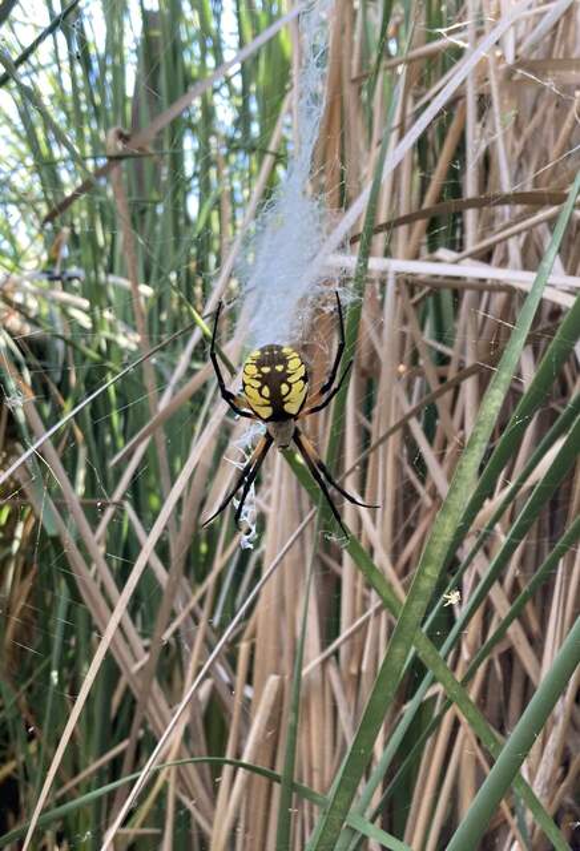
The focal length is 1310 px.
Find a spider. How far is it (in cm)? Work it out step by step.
Location: (281, 410)
Opposite edges: (276, 346), (345, 535)
Span in pixels = sqrt((345 - 276)**2 + (535 - 346)**2) = 201 px
True span ~ 4.6 cm
Distance from the camera = focal length * true span / span in pixels = 1310 * 4.6 / 201 = 30.0 cm
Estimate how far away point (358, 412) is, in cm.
29.3
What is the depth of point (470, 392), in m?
0.273
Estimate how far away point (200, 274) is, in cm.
32.4
